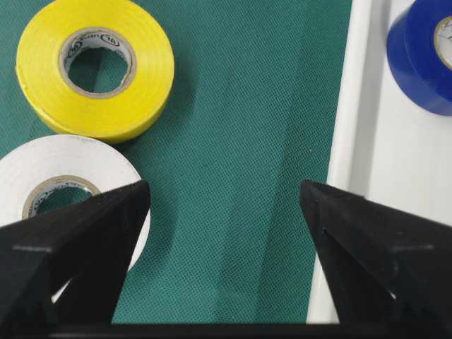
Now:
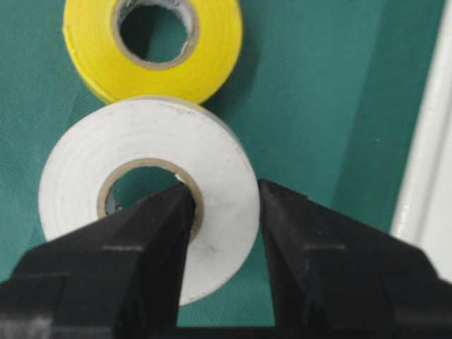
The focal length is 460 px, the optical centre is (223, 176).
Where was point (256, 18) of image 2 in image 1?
[190, 53]
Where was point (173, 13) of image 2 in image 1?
[116, 52]
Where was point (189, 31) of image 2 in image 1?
[128, 66]
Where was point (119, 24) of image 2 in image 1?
[67, 63]
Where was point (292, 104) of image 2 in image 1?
[227, 125]
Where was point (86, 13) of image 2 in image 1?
[35, 54]
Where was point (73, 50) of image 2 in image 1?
[24, 85]
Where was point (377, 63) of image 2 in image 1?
[303, 86]
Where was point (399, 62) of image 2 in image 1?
[323, 85]
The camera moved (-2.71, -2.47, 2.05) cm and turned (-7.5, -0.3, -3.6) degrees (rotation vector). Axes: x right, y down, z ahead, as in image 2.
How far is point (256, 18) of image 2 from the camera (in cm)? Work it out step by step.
In image 1: (190, 53)
Lens distortion: small
Without the rotation = (190, 53) rotated by (7.5, 0.3, 3.6) degrees = (201, -16)
Disparity in x = 201 − 256 = -55 px
Pixels from centre = 201 − 223 = -22 px
Depth = (focal length × move right − pixels from centre × move ahead) ÷ disparity = (460 × (-2.71) − (-22) × 2.05) ÷ (-55) = (-1246.6 − (-45.1)) ÷ (-55) = -1201.5 ÷ (-55) = 21.8 cm
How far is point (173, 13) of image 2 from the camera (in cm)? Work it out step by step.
In image 1: (116, 52)
Lens distortion: small
Without the rotation = (116, 52) rotated by (7.5, 0.3, 3.6) degrees = (124, -22)
Disparity in x = 124 − 173 = -49 px
Pixels from centre = 124 − 223 = -99 px
Depth = (focal length × move right − pixels from centre × move ahead) ÷ disparity = (460 × (-2.71) − (-99) × 2.05) ÷ (-49) = (-1246.6 − (-202.95)) ÷ (-49) = -1043.65 ÷ (-49) = 21.3 cm
